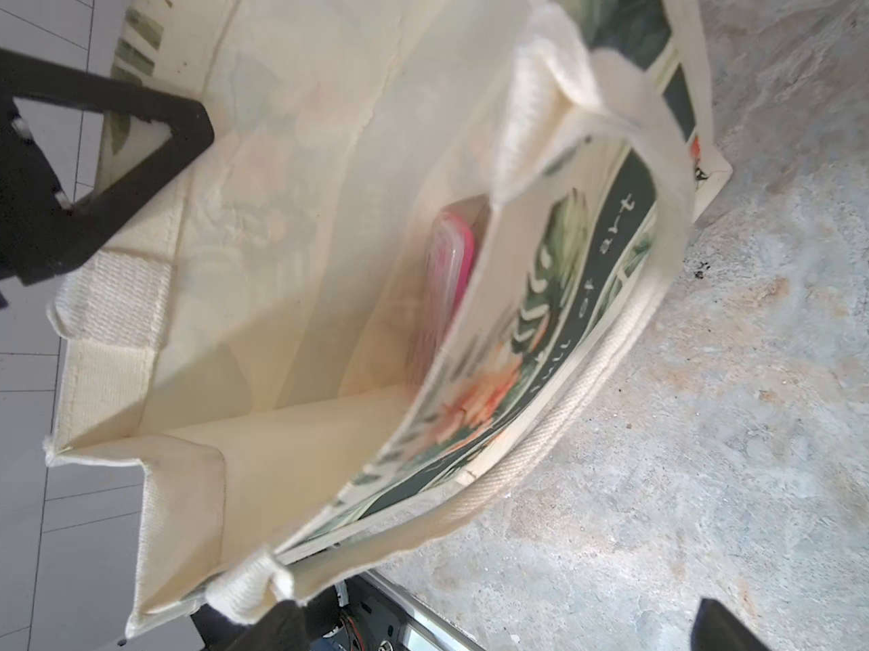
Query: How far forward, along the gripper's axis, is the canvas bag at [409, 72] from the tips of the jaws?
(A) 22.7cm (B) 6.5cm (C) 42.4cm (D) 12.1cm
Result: A
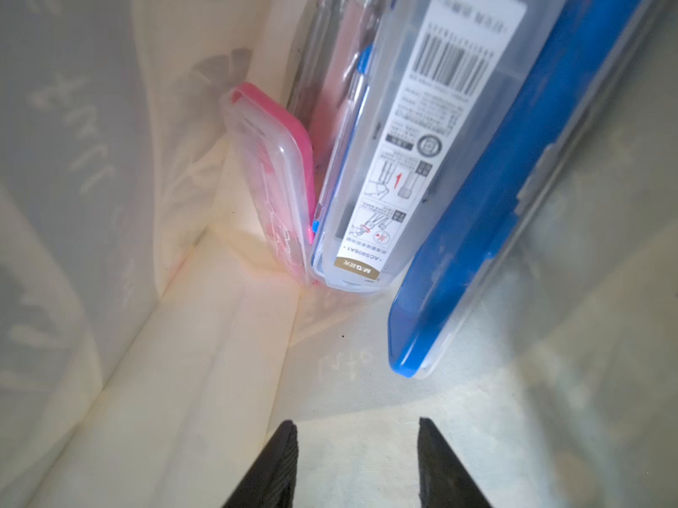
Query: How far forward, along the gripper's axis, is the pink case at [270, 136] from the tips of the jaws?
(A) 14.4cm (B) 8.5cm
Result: B
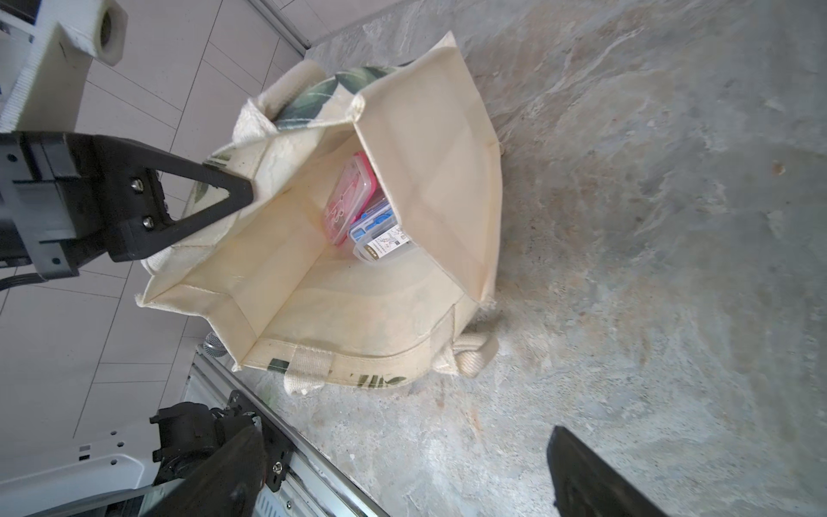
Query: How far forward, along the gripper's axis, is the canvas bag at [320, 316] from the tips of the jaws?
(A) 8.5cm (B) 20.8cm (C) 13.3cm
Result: B
